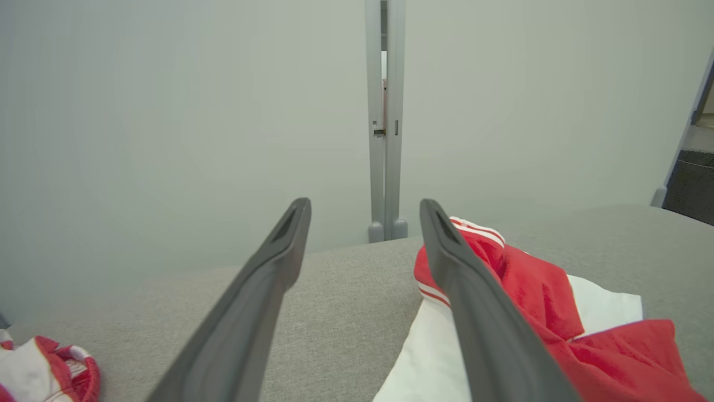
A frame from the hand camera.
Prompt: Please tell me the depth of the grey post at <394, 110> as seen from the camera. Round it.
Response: Approximately 61 centimetres.

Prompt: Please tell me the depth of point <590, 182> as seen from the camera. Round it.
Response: Approximately 81 centimetres.

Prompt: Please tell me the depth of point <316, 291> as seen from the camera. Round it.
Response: Approximately 31 centimetres.

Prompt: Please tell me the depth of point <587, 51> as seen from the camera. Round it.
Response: Approximately 64 centimetres.

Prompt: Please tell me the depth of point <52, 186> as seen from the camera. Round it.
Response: Approximately 53 centimetres.

